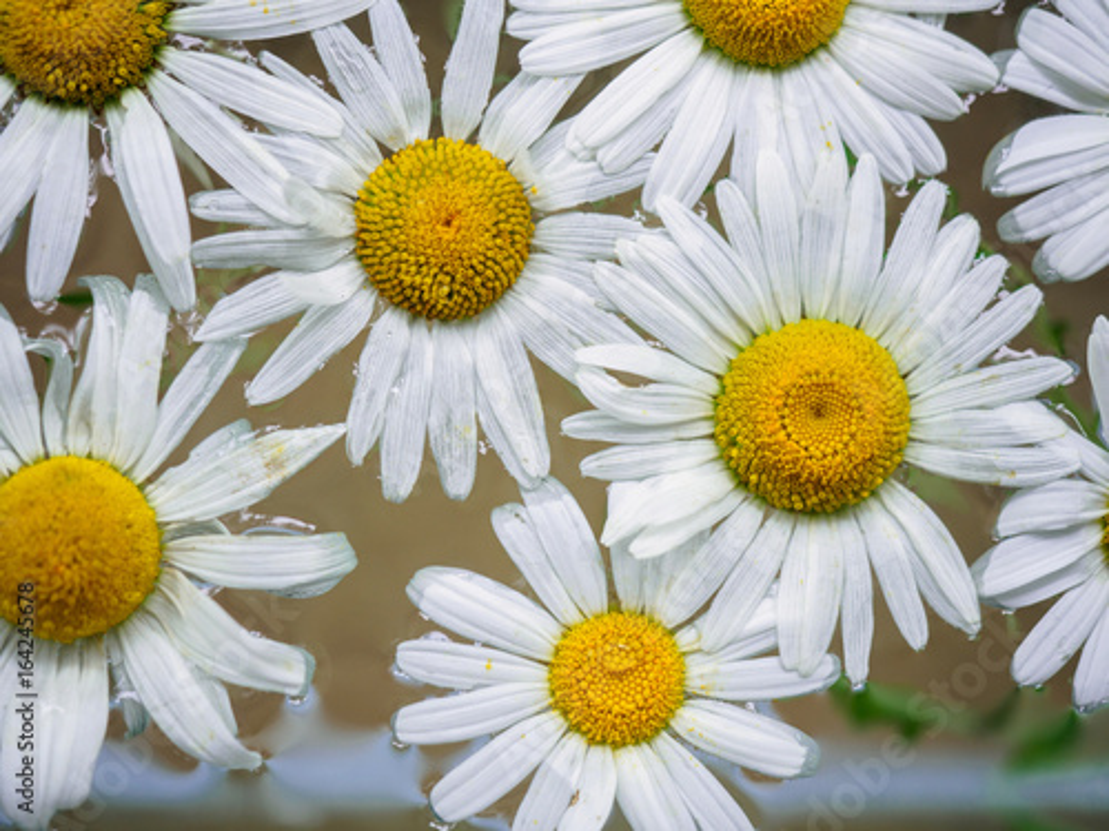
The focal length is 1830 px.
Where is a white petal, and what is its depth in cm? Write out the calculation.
Position in the image: (58, 207)
Edges: (43, 302), (78, 107)
Apparent size = sqrt((78 - 43)**2 + (302 - 107)**2) = 198 px
True size ~ 2.1 cm
Distance = focal length * true size / apparent size = 1830 * 2.1 / 198 = 19.4 cm
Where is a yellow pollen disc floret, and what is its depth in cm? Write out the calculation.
Position in the image: (812, 415)
Edges: (721, 448), (903, 384)
Apparent size = sqrt((903 - 721)**2 + (448 - 384)**2) = 193 px
True size ~ 2.0 cm
Distance = focal length * true size / apparent size = 1830 * 2.0 / 193 = 19.0 cm
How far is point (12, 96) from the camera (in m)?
0.19
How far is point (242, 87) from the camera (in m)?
0.19
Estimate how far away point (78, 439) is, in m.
0.19
